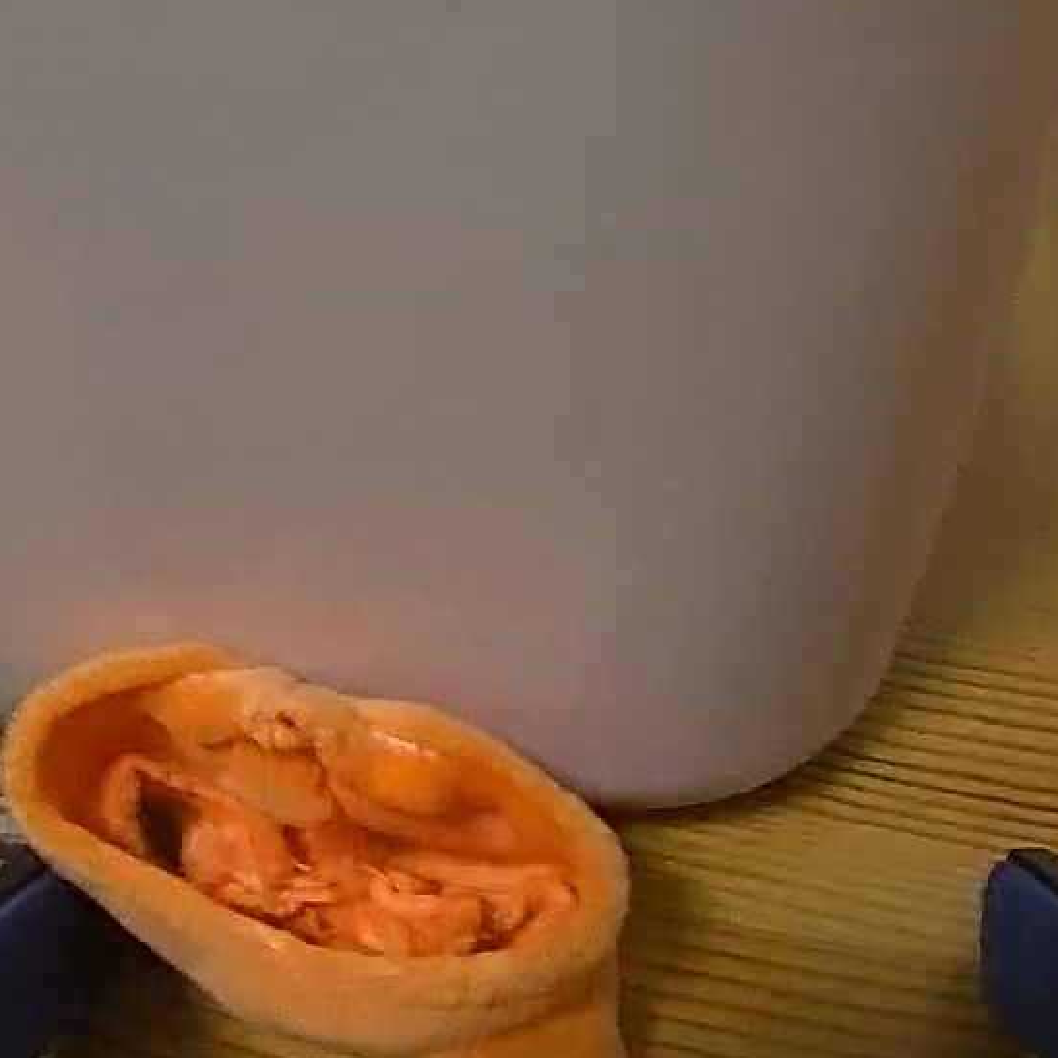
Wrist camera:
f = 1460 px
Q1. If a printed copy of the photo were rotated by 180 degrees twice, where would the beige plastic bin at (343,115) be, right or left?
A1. left

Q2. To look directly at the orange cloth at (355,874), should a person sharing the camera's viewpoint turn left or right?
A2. left

